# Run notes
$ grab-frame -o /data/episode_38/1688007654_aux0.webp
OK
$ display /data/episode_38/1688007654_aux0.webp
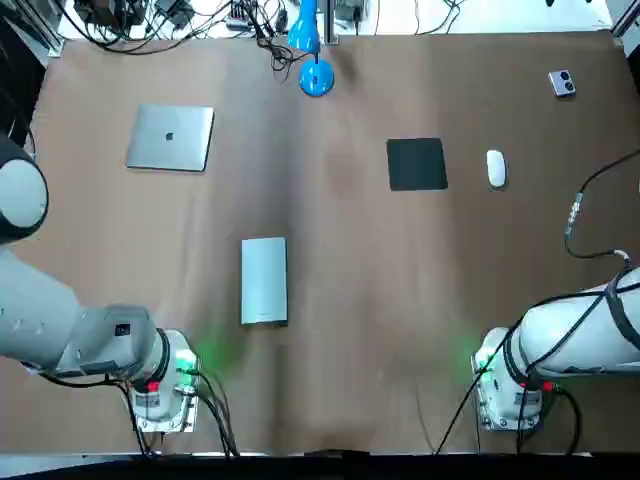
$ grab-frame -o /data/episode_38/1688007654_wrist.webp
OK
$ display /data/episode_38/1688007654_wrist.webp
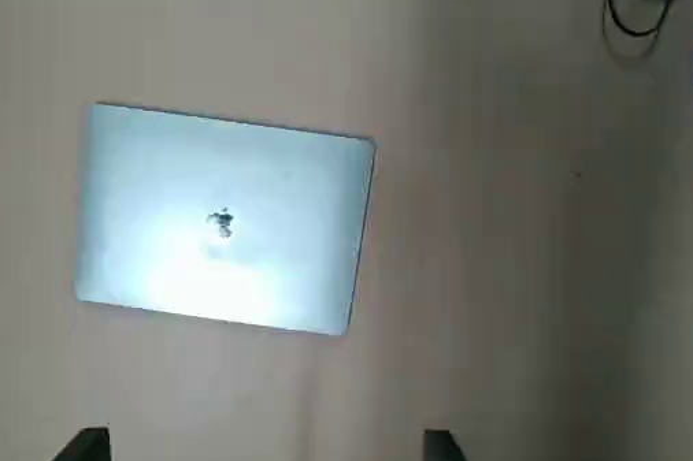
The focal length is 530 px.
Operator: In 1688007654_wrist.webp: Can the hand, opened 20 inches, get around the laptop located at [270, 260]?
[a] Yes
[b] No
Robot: [a]
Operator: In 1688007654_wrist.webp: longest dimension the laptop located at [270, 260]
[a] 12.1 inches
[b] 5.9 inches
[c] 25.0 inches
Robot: [a]
